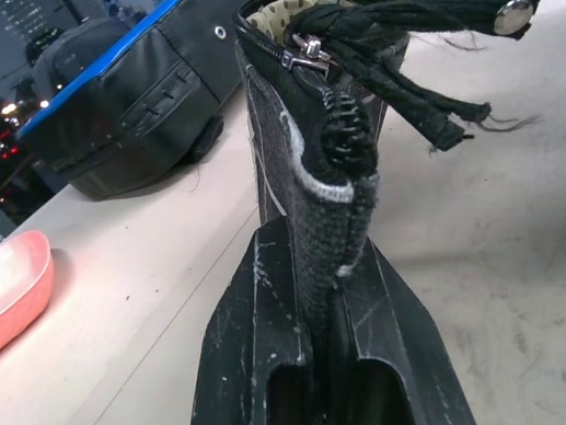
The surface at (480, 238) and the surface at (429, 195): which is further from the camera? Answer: Comparing the surface at (480, 238) with the surface at (429, 195), the object at greater depth is the surface at (429, 195).
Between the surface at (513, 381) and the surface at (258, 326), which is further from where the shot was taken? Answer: Of the surface at (258, 326) and the surface at (513, 381), the more distant from the viewpoint is the surface at (513, 381).
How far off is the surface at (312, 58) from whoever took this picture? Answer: The surface at (312, 58) has a depth from the camera of 0.09 meters.
